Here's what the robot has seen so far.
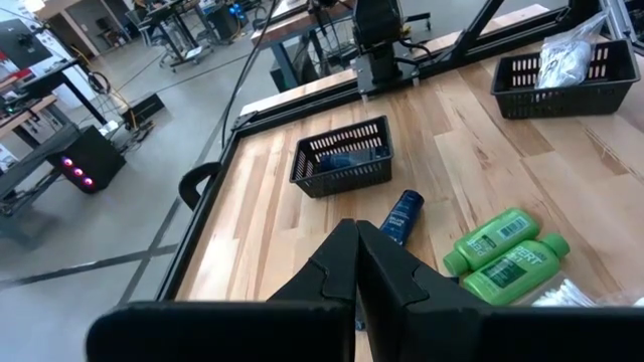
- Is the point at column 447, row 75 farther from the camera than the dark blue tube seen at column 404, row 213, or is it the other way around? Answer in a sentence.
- The point at column 447, row 75 is farther.
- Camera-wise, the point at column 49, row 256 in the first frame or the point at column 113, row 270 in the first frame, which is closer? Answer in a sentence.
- The point at column 113, row 270 in the first frame is in front.
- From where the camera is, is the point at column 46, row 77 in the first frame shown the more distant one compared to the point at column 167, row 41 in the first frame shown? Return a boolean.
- false
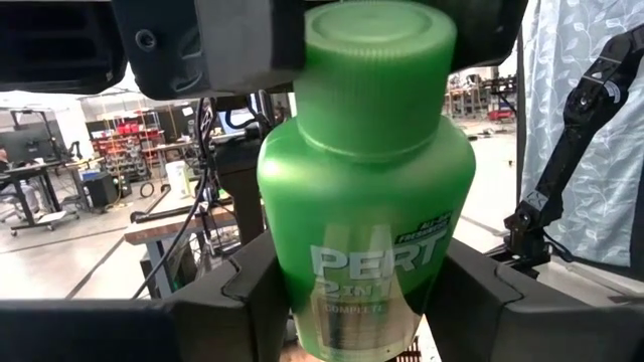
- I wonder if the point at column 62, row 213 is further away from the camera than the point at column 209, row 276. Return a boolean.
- true
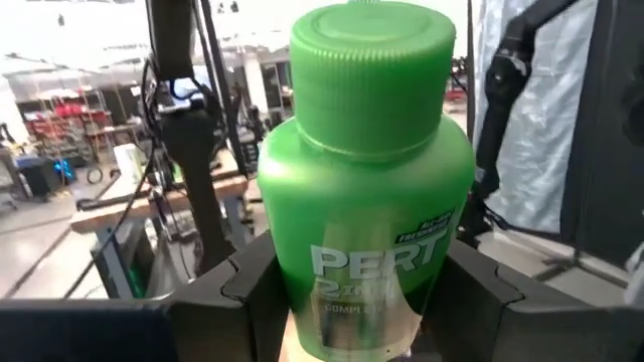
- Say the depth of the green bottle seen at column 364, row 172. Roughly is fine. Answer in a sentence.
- The green bottle seen at column 364, row 172 sits about 5 centimeters away.
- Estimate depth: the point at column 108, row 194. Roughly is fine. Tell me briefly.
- 172 centimeters or so.
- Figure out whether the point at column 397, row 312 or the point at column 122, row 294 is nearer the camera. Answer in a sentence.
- It's the point at column 397, row 312.
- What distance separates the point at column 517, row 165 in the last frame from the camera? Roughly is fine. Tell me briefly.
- 224 centimeters from the camera.
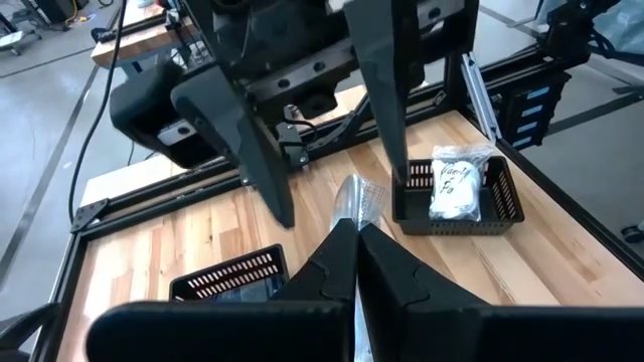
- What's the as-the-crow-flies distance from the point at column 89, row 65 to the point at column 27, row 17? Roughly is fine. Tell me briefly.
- Roughly 208 centimeters in a straight line.
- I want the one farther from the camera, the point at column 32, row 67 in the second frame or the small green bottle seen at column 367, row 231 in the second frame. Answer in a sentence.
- The point at column 32, row 67 in the second frame sits farther back.
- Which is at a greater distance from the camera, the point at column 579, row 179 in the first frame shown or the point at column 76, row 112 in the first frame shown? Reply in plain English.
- The point at column 76, row 112 in the first frame shown, I'd say.
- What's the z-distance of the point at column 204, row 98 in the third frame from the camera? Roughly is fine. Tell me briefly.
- Depth: 48 centimeters.
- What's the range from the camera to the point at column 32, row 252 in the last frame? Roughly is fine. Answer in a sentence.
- The point at column 32, row 252 in the last frame sits about 187 centimeters away.
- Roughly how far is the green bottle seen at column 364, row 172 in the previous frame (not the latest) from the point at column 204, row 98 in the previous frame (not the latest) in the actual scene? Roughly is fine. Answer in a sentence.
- I'd say 48 centimeters.
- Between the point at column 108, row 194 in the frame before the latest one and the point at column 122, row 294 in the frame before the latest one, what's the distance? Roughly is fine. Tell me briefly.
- Around 53 centimeters.
